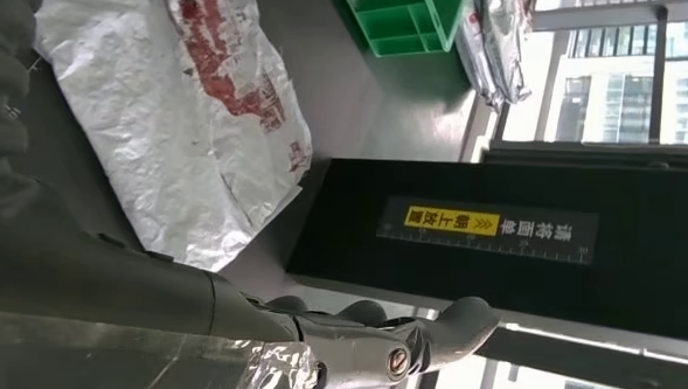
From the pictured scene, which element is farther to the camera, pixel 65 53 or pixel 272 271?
pixel 272 271

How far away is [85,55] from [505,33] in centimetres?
79.5

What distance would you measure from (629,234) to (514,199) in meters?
0.100

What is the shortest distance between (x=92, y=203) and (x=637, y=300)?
15.75 inches

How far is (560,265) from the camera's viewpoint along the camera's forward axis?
0.409 meters

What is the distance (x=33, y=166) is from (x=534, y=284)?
374mm

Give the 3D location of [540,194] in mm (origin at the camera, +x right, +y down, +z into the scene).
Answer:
(178, 0, 450)

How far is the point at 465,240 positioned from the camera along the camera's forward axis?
1.512 ft

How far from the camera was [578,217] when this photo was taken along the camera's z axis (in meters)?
0.421

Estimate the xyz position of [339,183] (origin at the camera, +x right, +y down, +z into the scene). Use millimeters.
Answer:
(-5, -12, 567)

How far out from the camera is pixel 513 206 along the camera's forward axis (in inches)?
17.94

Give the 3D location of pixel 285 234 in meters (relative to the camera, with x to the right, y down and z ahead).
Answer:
(-0.061, 0.041, 0.535)

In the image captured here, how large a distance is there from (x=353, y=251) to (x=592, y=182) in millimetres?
233

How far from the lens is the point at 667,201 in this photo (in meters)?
0.394

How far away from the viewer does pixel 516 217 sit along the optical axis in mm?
448

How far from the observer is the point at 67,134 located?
337 mm

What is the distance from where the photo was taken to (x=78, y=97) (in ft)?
1.092

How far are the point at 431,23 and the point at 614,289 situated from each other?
0.404 m

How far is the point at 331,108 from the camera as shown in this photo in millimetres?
594
